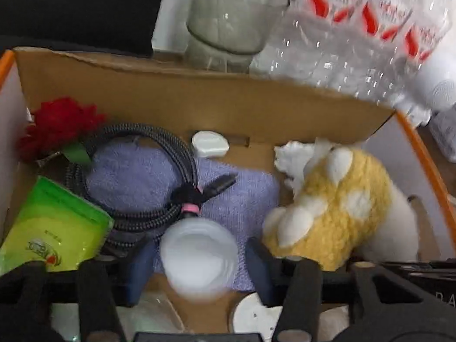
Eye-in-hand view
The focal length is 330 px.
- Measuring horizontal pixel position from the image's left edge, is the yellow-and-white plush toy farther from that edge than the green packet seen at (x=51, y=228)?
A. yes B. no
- A
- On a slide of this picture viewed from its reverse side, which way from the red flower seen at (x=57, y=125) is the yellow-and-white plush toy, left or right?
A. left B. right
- A
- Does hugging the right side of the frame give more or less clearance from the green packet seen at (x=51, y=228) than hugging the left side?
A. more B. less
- A
